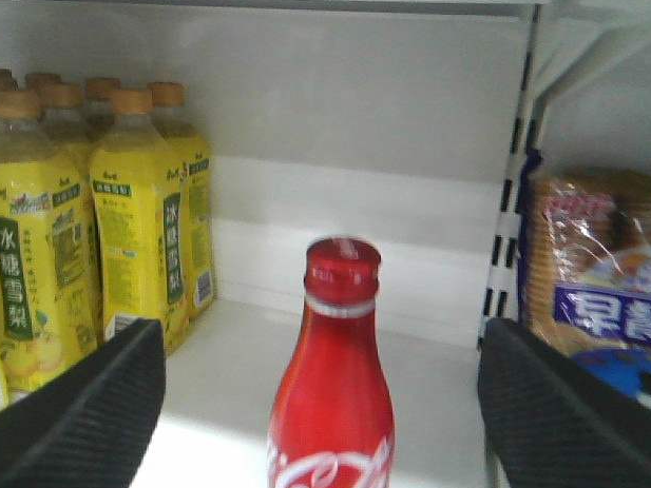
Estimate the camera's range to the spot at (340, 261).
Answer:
around 198 millimeters
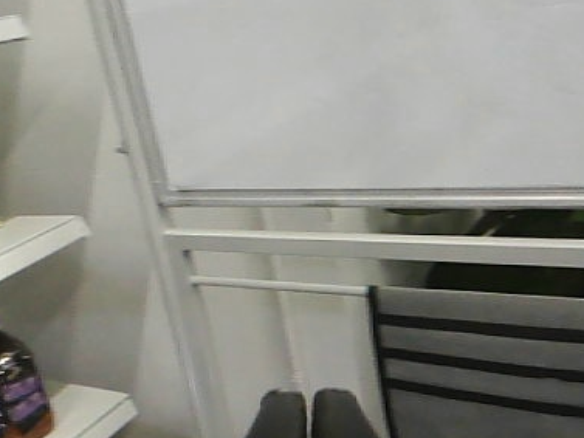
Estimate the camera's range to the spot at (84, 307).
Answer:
around 1368 millimeters
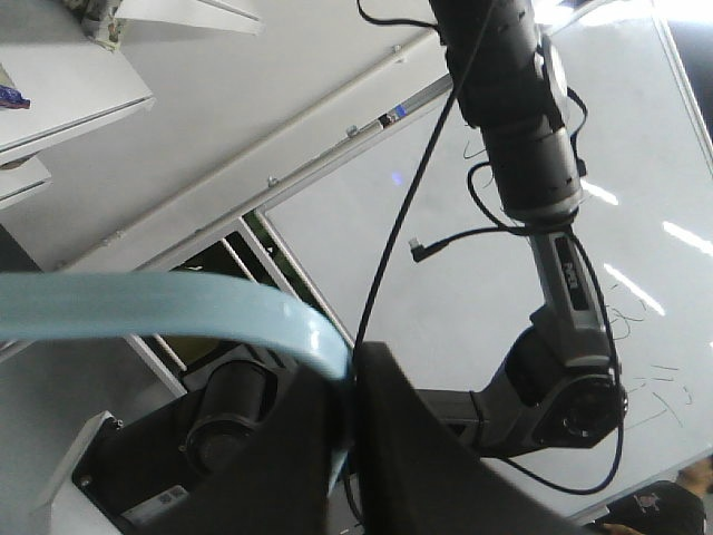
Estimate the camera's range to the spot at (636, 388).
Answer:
around 1289 millimeters
